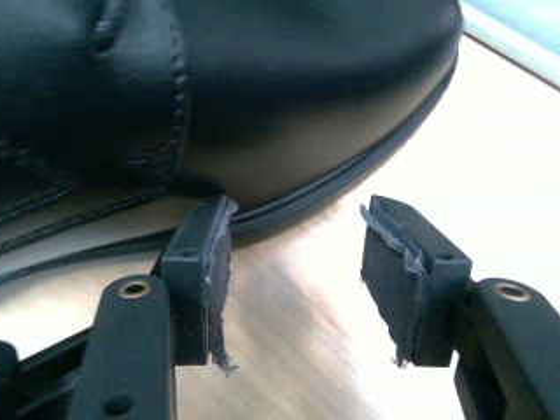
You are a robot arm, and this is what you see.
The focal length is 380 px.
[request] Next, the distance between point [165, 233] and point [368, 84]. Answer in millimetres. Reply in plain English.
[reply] Best guess: 68 mm.
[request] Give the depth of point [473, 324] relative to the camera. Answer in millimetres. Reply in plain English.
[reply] 68 mm or so.
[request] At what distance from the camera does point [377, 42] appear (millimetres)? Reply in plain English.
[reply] Estimated at 105 mm.
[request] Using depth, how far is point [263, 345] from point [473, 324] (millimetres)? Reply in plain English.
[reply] Somewhere around 71 mm.
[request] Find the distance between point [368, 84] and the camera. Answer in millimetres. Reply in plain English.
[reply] It's roughly 103 mm from the lens.
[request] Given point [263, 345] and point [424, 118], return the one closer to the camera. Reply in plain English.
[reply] I'd say point [263, 345].
